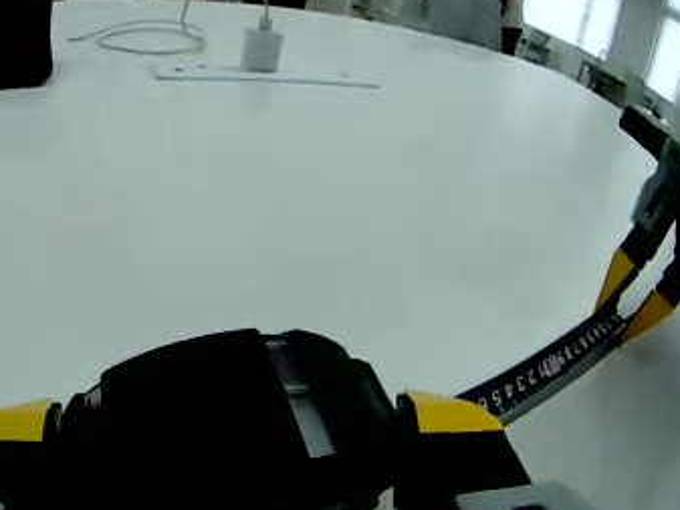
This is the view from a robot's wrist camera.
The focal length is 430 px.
Query: how far away is the surface at (69, 180) from the camera in this shot
Report lengths in millimeters. Just the number.
Result: 234
Query: how far away is the surface at (515, 267) from the camera in this shot
Report lengths in millimeters. Just the number.
Result: 292
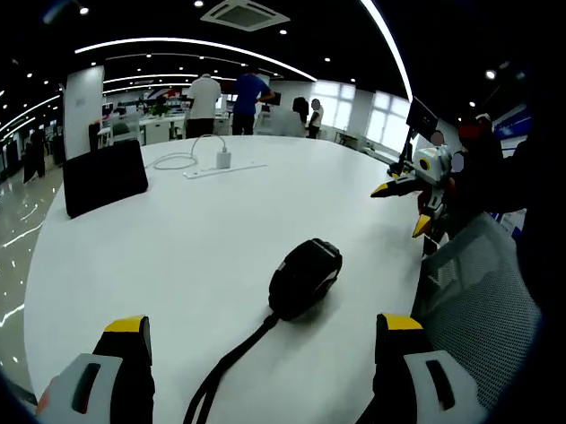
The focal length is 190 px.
Query: how far away is the surface at (330, 341) from the camera in this shot
Report lengths in millimeters. Just the number.
Result: 178
Query: how far away is the surface at (380, 119) from the camera in this shot
Report lengths in millimeters. Just the number.
Result: 4704
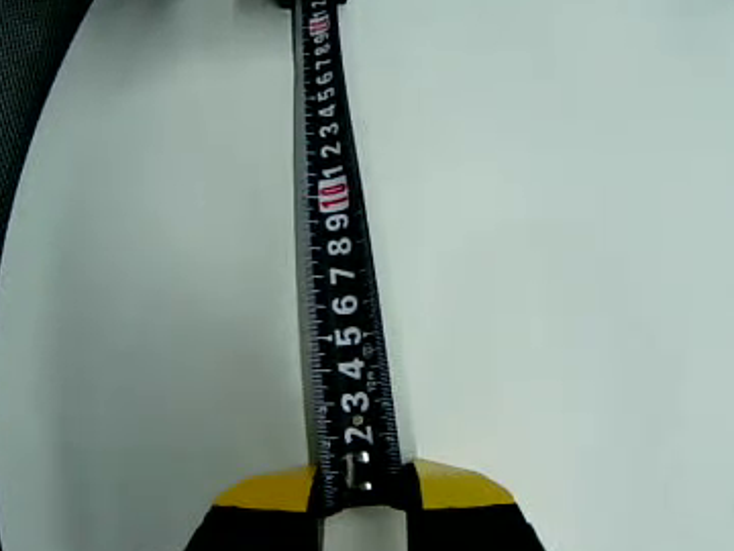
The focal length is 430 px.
Query: how far away is the surface at (72, 19) from the camera in this shot
Report lengths in millimeters. Just the number.
Result: 210
Query: how far away is the surface at (486, 498) from the camera in this shot
Report lengths in millimeters. Just the number.
Result: 84
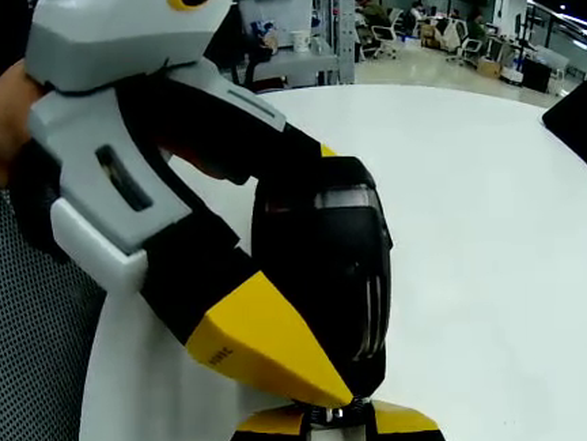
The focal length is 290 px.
Query: how far away is the surface at (478, 217) from the camera in this shot
Report lengths in millimeters. Just the number.
Result: 185
Query: how far away is the surface at (295, 115) from the camera in this shot
Report lengths in millimeters. Just the number.
Result: 347
